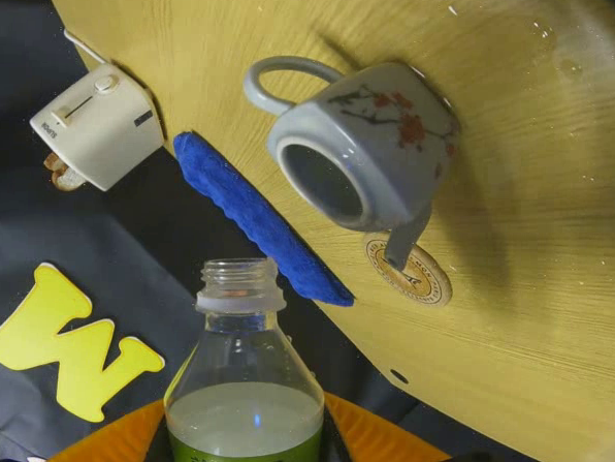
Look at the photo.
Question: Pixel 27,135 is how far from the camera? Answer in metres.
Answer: Its depth is about 0.434 metres.

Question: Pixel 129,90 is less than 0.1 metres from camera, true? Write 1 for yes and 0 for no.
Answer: 0

